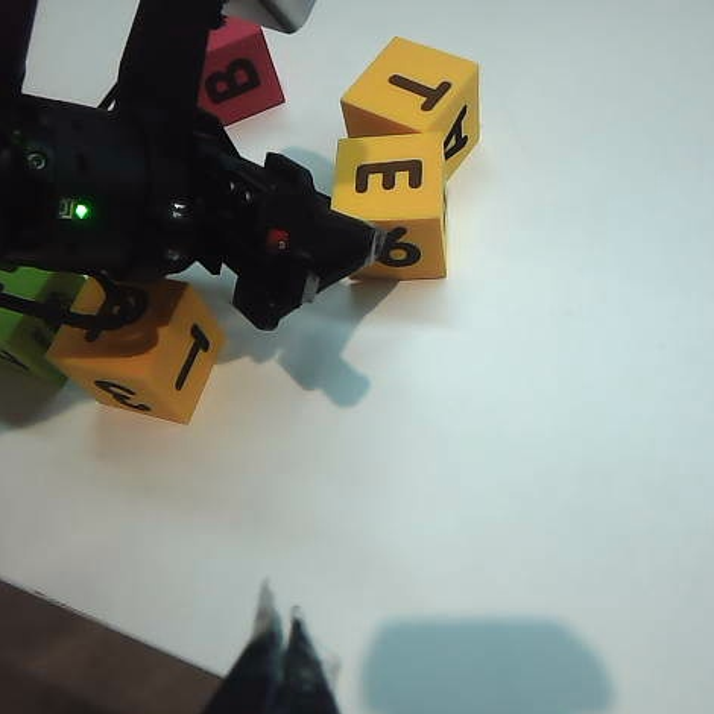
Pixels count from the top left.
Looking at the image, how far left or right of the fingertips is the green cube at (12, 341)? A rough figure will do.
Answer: left by 15 centimeters
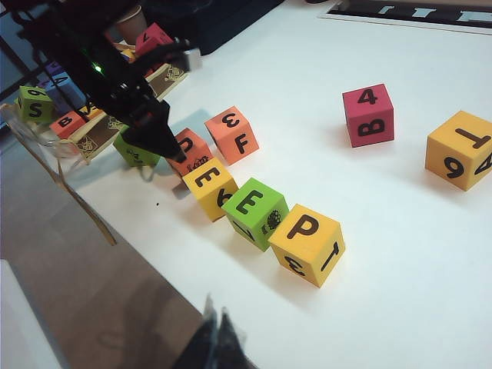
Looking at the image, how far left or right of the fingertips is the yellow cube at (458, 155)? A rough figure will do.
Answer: right by 21 centimeters
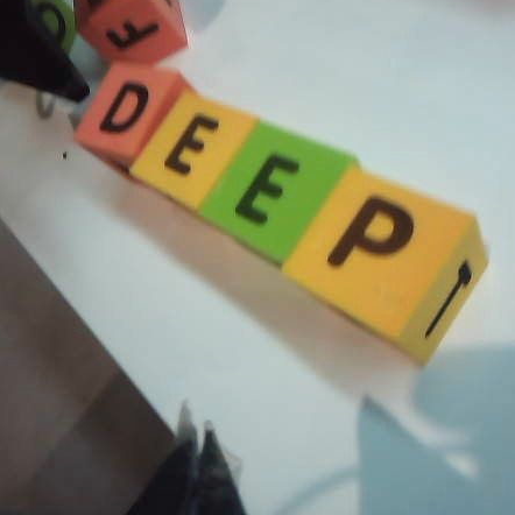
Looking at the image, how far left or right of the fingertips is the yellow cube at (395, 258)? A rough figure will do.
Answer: right by 6 centimeters
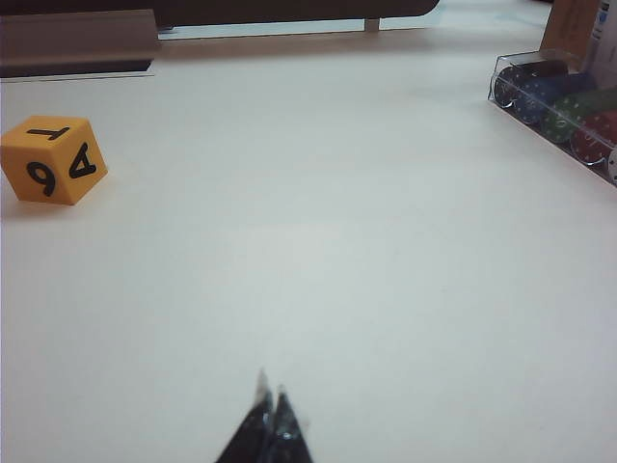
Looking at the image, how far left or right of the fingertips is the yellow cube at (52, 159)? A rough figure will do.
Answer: left by 19 centimeters
